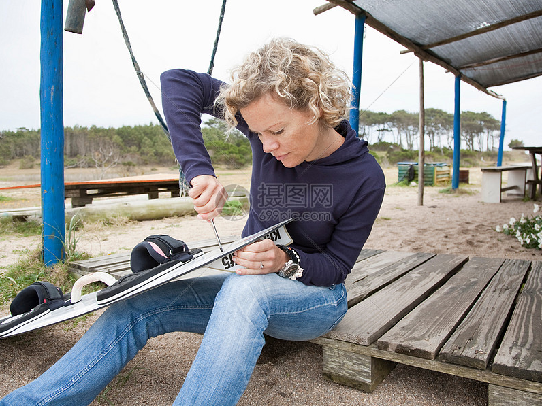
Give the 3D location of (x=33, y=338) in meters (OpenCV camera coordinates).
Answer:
(-0.89, 0.51, 1.43)

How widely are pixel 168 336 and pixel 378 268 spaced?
0.98m

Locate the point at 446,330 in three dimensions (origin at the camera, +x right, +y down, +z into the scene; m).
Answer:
(0.51, 0.37, 1.12)

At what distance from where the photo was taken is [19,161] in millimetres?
7268

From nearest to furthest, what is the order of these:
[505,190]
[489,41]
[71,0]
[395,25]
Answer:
[71,0], [395,25], [489,41], [505,190]

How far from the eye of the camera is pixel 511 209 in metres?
5.24

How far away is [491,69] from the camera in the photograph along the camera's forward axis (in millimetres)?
6160

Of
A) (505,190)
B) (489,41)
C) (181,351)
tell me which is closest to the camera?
(181,351)

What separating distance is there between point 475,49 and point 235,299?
5495mm

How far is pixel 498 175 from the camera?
19.9 ft

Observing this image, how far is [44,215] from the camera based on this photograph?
2.14m

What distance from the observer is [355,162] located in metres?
1.09

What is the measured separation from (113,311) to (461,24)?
4388mm

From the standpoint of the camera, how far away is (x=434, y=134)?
1253 inches

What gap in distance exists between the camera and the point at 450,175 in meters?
11.7

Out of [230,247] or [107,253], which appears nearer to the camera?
[230,247]

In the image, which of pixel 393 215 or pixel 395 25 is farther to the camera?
pixel 393 215

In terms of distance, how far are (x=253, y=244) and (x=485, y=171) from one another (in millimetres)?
6324

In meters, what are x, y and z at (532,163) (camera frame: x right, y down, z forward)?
(4.36, -0.66, 6.36)

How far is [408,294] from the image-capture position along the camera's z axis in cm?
144

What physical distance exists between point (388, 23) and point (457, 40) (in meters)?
1.12

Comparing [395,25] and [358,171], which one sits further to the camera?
[395,25]

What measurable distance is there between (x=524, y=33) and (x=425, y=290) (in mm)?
4408
